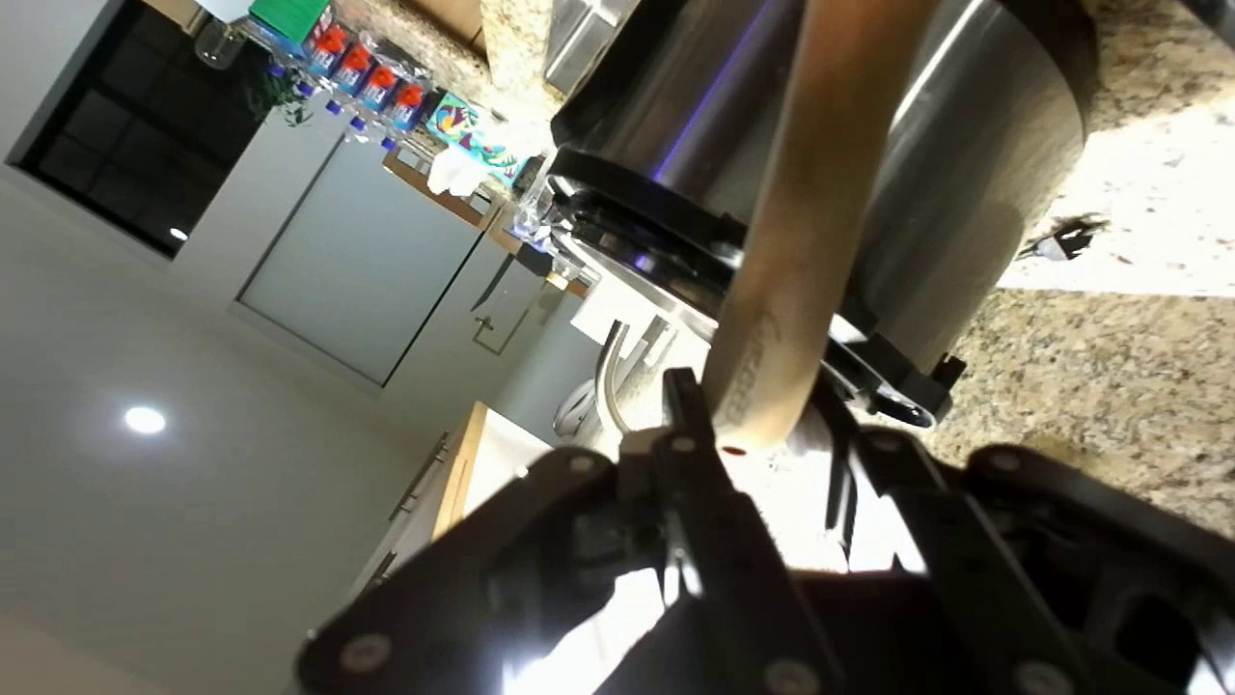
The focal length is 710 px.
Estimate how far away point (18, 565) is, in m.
3.964
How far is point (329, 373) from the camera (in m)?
5.208
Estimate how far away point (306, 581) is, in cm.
463.0
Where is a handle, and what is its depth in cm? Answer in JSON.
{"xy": [810, 221], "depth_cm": 13.9}
